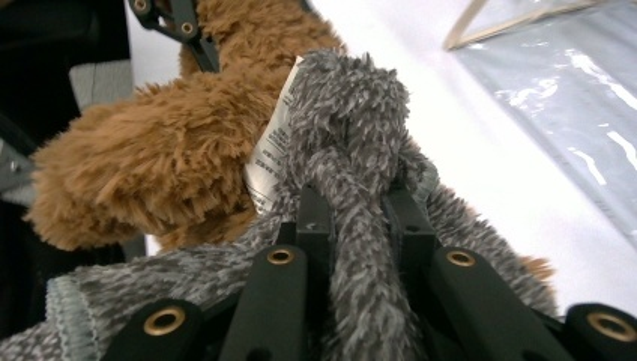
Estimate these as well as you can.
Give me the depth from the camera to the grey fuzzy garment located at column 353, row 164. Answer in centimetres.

It's roughly 9 cm from the lens.

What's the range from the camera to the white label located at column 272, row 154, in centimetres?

Looks like 14 cm.

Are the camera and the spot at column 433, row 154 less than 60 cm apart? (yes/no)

yes

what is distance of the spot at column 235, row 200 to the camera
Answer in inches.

It's about 6 in away.

